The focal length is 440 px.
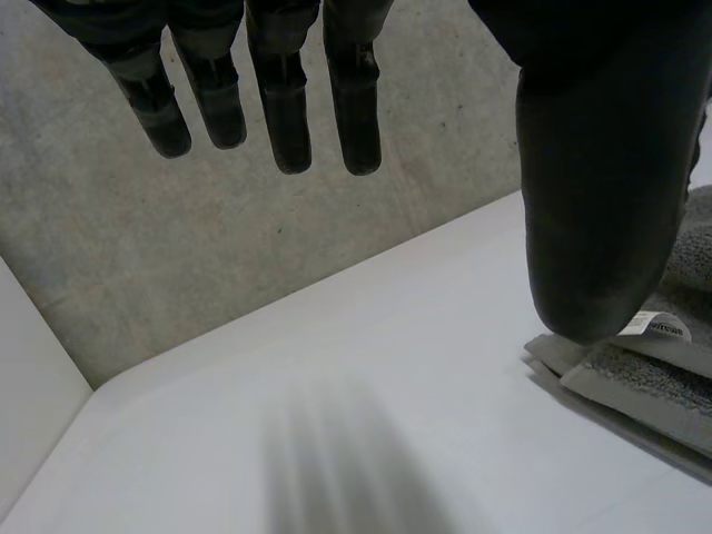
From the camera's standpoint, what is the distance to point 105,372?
66.5cm

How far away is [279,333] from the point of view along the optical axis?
0.559 meters

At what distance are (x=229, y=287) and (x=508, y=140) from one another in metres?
0.521

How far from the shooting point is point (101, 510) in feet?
1.150

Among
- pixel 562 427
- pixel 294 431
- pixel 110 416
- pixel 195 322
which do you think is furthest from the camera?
pixel 195 322

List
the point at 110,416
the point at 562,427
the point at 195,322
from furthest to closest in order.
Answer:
the point at 195,322 → the point at 110,416 → the point at 562,427

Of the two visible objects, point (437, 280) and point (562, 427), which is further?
point (437, 280)

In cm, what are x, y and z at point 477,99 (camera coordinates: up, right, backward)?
(27.8, 19.6, -70.7)

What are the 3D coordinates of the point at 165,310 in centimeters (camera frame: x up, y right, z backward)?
(-6.2, -29.4, -66.7)

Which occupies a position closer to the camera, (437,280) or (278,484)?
(278,484)

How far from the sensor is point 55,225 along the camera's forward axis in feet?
1.987

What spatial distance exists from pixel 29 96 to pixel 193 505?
56.3 cm

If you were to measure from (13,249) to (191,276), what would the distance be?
0.237 meters

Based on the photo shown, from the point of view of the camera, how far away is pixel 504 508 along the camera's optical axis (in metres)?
0.217

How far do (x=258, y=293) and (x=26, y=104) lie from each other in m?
0.396

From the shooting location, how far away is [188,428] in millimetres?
416

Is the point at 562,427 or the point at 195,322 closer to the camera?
the point at 562,427

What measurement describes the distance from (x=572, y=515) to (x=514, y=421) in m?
0.072

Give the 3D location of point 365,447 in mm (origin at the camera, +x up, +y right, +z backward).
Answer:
(-121, 6, -297)

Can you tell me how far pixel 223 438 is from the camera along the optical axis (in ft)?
1.230

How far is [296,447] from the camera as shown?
325mm

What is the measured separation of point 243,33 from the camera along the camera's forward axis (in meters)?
0.605

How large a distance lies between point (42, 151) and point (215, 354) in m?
0.359
